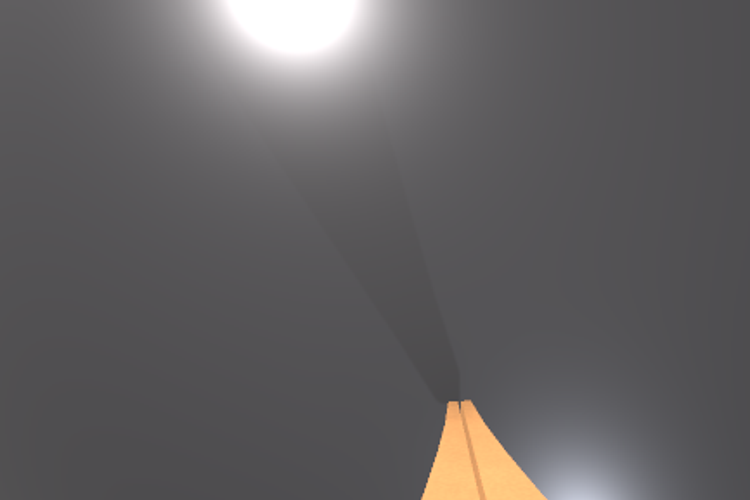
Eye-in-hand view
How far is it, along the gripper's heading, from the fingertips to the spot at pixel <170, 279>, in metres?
0.007 m
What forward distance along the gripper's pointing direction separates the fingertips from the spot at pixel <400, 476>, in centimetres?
0.5 cm
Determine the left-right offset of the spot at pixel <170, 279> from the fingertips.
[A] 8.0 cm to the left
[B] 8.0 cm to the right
A
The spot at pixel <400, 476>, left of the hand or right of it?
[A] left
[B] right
A
